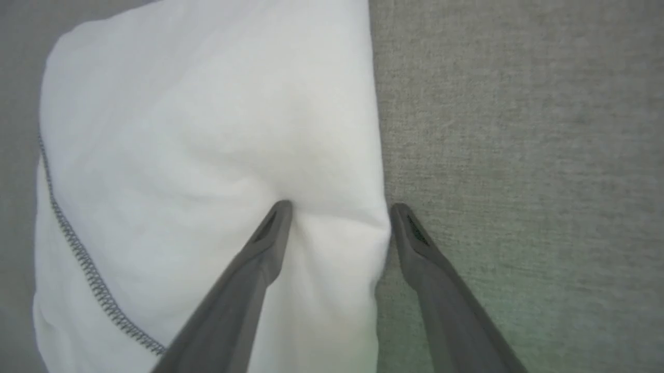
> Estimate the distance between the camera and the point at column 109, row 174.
About 13.1 cm.
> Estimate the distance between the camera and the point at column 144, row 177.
About 12.5 cm.
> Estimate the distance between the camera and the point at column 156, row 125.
About 12.1 cm.
